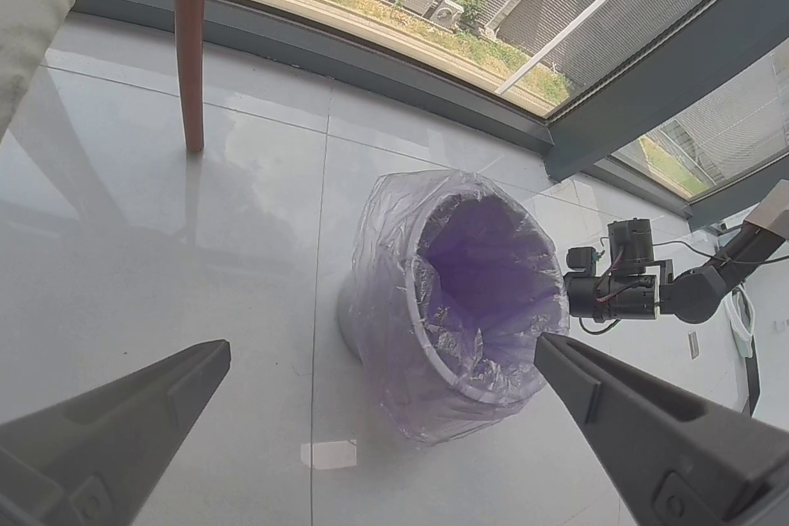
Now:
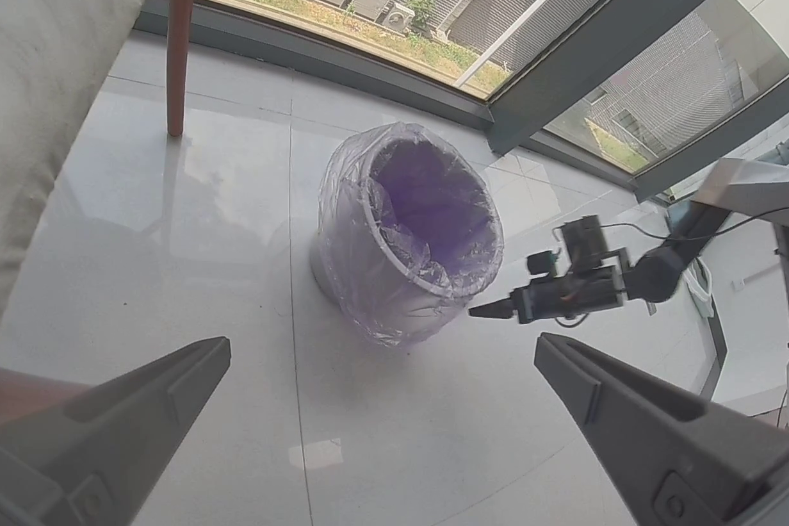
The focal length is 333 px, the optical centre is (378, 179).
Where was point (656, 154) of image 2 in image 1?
[713, 181]
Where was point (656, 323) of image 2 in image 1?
[698, 366]
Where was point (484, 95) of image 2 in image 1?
[542, 112]
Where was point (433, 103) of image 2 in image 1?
[489, 121]
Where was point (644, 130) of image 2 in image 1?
[700, 151]
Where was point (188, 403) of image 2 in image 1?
on the gripper
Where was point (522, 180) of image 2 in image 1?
[577, 210]
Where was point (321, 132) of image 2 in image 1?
[361, 155]
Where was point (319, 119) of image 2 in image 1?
[360, 138]
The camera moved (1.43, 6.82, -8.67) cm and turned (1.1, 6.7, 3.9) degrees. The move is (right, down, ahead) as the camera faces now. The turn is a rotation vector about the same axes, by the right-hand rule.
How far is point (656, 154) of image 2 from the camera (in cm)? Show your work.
In image 1: (713, 181)
Lens distortion: too large to triangulate
Depth ≈ 152.1 cm
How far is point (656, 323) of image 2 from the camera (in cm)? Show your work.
In image 1: (698, 366)
Lens distortion: too large to triangulate
Depth ≈ 115.0 cm
